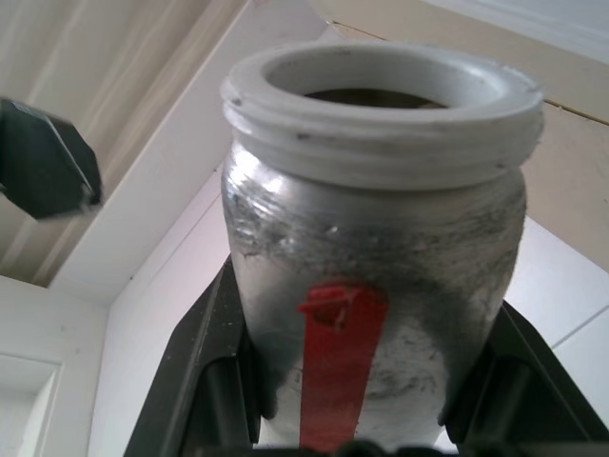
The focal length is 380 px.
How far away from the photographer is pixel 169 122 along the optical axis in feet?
2.856

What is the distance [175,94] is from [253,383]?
90.6 centimetres

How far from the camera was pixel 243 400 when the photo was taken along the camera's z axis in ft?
0.207

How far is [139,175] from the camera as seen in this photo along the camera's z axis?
35.72 inches

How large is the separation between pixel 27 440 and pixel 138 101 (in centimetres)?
82.9

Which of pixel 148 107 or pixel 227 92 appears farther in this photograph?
pixel 148 107

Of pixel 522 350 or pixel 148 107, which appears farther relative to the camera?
pixel 148 107

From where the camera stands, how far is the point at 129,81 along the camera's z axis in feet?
2.728

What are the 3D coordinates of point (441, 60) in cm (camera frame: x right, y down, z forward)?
(2.2, -2.7, 6.0)

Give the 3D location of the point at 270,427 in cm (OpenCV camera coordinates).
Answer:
(-0.7, 3.8, 7.1)

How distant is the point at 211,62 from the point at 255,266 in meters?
0.893

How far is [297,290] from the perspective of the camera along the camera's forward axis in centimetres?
5.5

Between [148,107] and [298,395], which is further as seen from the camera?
[148,107]

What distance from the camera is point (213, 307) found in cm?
6.9

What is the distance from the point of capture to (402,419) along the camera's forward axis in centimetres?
6.4

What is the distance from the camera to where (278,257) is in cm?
5.5
